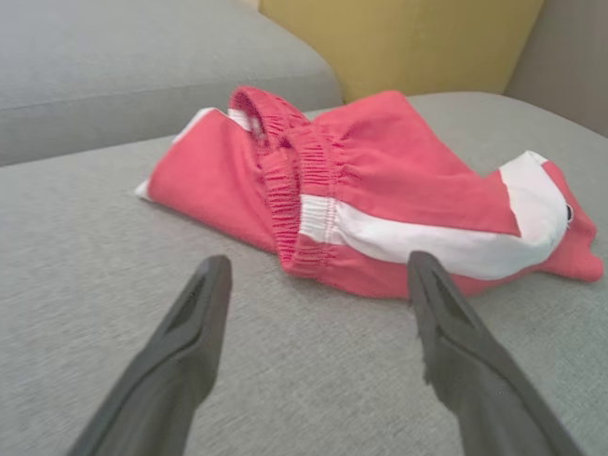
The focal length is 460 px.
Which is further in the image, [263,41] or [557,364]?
[263,41]

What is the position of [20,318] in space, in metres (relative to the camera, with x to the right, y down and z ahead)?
(-0.120, 0.039, 0.194)

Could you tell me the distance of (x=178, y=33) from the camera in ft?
1.905

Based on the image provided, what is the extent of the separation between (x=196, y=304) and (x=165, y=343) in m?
0.011

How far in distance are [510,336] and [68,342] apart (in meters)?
0.205

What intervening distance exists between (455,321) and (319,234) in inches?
5.11

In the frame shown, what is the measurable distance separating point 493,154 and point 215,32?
408 millimetres

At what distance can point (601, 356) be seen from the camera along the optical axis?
0.228m

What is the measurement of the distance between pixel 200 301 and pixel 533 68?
871 millimetres

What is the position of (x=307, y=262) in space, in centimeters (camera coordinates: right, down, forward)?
(0.2, 1.6, 21.6)

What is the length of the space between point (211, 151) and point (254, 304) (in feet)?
0.329

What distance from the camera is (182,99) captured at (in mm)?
529

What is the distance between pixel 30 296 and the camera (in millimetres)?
204

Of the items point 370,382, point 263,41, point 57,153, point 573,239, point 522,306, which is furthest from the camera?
point 263,41

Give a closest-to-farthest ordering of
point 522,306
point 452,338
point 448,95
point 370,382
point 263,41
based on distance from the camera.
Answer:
point 452,338
point 370,382
point 522,306
point 448,95
point 263,41

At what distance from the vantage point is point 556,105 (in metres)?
0.774

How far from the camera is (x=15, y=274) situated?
0.213m

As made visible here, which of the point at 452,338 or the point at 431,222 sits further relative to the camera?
the point at 431,222

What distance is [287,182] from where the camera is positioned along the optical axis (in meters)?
0.231

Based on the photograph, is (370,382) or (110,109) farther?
(110,109)

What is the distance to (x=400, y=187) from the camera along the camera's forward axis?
0.688 feet

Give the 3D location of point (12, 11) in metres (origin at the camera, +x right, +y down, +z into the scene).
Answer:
(-0.348, -0.259, 0.541)

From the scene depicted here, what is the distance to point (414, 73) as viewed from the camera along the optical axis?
2.152ft
